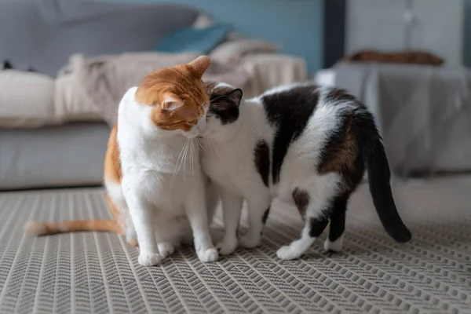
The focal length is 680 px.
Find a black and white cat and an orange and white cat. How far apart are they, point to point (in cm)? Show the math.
Black and white cat: pixel (294, 161), depth ≈ 132.9 cm
Orange and white cat: pixel (156, 169), depth ≈ 126.7 cm
Difference in the image plane ≈ 26.4 cm
Depth difference = 132.9 - 126.7 = 6.2 cm
Straight-line distance = √(difference in the image plane² + depth difference²) = √(26.4² + 6.2²) = 27.1 cm
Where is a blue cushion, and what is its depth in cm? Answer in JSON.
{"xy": [194, 39], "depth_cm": 259.1}
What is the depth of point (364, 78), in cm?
227.5
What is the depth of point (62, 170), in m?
2.115
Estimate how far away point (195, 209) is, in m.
1.321
